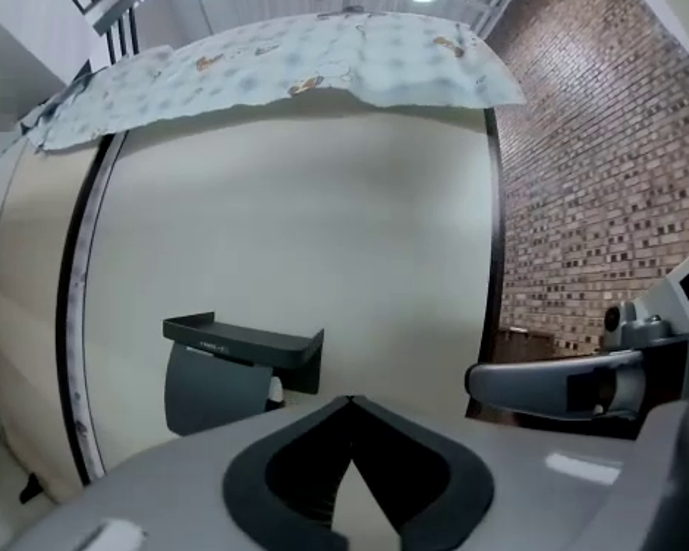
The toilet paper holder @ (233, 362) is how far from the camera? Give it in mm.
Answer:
approximately 195 millimetres
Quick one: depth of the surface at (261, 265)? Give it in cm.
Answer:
approximately 31.3 centimetres
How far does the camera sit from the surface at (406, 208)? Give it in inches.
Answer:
approximately 11.9 inches
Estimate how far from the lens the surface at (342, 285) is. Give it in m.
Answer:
approximately 0.297 metres
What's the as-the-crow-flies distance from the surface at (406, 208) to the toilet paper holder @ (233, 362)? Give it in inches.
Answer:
approximately 11.3 inches
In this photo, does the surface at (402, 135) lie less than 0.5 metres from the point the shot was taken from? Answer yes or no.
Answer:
yes
